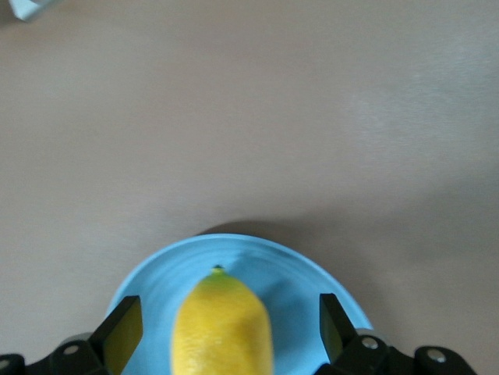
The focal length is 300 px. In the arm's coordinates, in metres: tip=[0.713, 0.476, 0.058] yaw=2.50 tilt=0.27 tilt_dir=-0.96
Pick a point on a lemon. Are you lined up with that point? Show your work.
Lemon: at (222, 332)
Where the gripper would land: (233, 296)
Gap right in the image ≈ -0.003 m
Gap up in the image ≈ -0.015 m
Image right, in the arm's axes = (cos(yaw), sin(yaw)) = (cos(2.50), sin(2.50)) = (-0.801, 0.598)
Image up, in the arm's axes = (-sin(yaw), cos(yaw)) = (-0.598, -0.801)
Move = gap right × image right + gap up × image up = -0.003 × (-0.801, 0.598) + (-0.015) × (-0.598, -0.801) = (0.011, 0.010) m
Goal = tip + move = (0.713, 0.476) + (0.011, 0.010) = (0.724, 0.486) m
Distance to move = √(0.011² + 0.010²) = 0.015 m
Lined up (within 0.02 m)? 0.015 < 0.02, so yes
